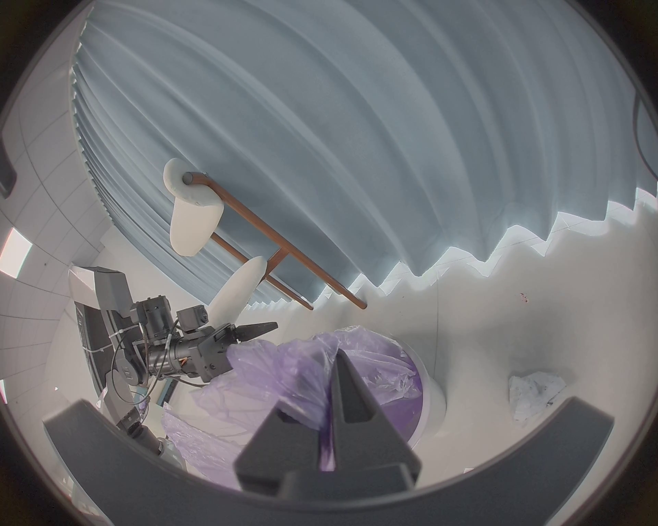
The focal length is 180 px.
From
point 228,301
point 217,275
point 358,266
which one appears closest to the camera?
point 228,301

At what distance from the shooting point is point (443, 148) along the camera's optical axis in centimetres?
26.3

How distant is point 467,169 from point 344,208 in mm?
352

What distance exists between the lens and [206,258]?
1045 millimetres

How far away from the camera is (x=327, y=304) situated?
2.909 ft

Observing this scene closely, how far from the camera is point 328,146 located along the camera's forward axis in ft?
1.10

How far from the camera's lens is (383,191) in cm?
40.6

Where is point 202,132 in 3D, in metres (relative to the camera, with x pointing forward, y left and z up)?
(0.439, 0.426, 0.446)

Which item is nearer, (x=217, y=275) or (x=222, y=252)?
(x=222, y=252)

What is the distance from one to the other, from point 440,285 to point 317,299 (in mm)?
640

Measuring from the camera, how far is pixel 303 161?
0.45m

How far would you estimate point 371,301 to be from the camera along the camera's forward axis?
0.70 meters

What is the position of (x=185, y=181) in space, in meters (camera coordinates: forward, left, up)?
(0.300, 0.308, 0.178)

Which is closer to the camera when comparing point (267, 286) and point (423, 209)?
point (423, 209)

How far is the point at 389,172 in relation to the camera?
1.282 ft

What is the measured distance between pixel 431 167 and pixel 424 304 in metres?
0.40

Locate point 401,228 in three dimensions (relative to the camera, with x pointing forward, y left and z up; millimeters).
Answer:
(462, -202, 97)

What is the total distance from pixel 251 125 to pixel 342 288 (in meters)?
0.59

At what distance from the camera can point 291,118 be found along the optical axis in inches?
11.86

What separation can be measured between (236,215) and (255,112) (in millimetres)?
416

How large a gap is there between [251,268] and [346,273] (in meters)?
0.45

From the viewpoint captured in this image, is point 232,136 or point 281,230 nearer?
point 232,136

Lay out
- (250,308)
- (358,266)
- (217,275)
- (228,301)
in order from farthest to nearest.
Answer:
(250,308) → (217,275) → (358,266) → (228,301)
